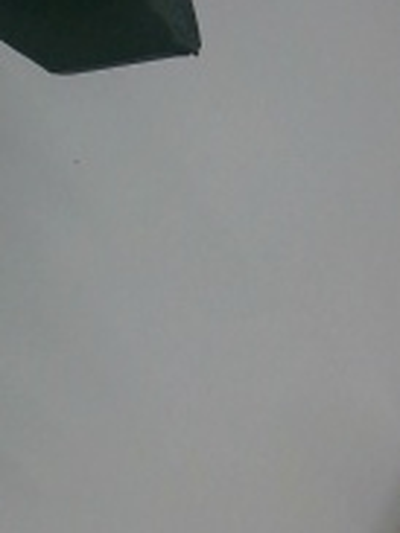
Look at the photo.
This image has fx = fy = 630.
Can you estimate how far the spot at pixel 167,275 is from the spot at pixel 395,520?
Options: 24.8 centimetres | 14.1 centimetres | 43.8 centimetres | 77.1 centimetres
24.8 centimetres
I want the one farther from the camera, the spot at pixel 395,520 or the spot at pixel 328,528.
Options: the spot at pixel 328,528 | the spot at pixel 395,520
the spot at pixel 395,520
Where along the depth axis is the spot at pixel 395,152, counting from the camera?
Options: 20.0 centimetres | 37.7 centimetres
37.7 centimetres
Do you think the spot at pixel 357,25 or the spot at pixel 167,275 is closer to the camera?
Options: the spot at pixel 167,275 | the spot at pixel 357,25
the spot at pixel 167,275
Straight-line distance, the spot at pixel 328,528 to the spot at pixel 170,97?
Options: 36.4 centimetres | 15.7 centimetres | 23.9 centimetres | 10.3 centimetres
23.9 centimetres
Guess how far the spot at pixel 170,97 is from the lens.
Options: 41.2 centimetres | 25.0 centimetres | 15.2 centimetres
25.0 centimetres
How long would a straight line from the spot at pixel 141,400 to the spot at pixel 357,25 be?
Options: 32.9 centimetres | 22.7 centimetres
22.7 centimetres
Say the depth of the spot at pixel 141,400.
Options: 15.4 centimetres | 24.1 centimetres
24.1 centimetres
